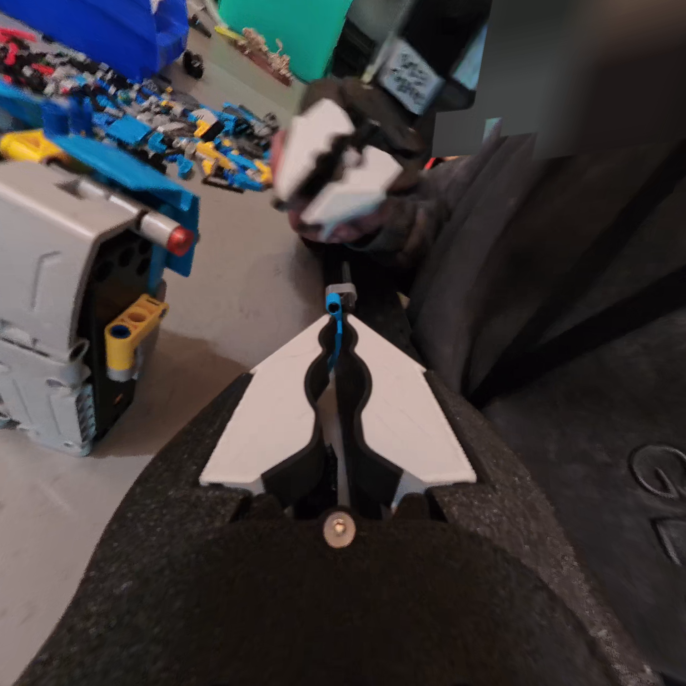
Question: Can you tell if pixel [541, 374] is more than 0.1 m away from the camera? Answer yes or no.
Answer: Yes.

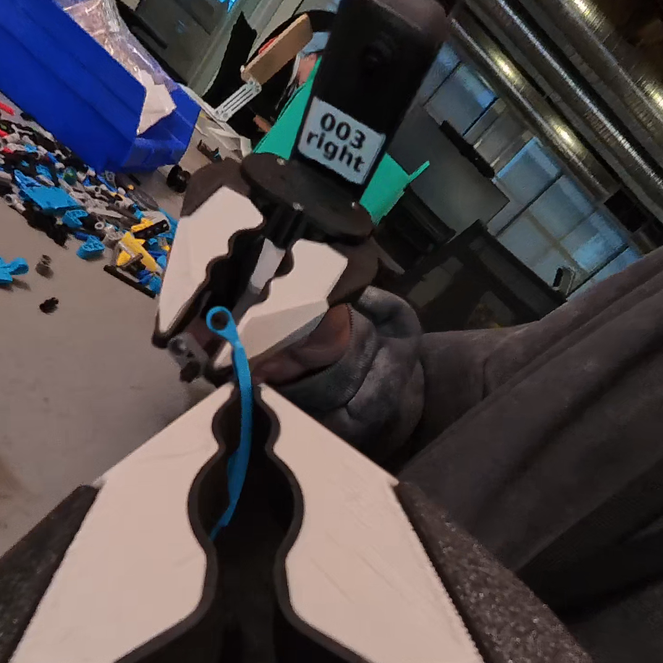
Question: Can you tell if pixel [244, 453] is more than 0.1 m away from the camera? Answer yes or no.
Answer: Yes.

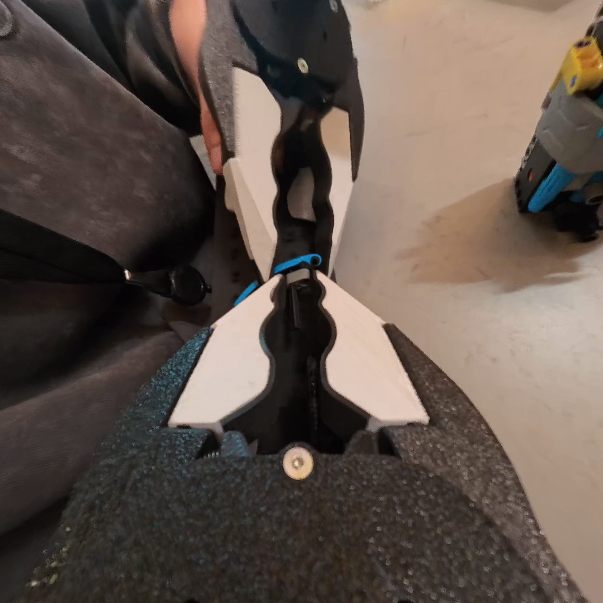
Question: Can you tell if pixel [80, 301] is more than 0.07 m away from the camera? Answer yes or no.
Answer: Yes.

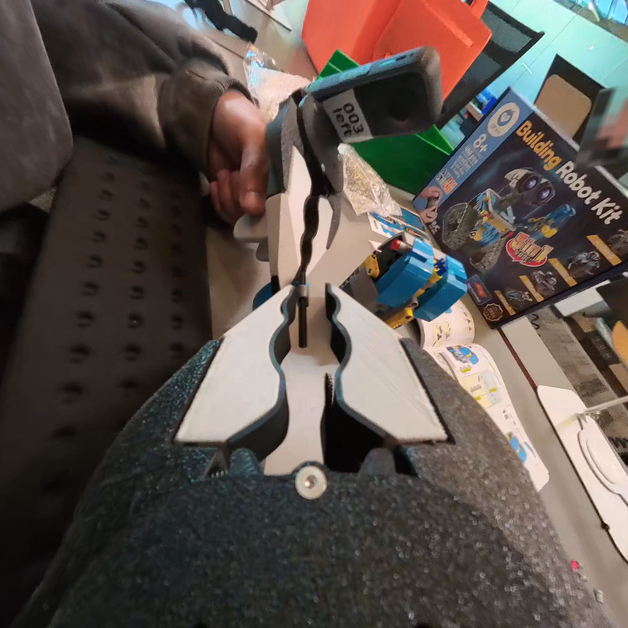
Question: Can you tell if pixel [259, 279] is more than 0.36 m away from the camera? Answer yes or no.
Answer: No.

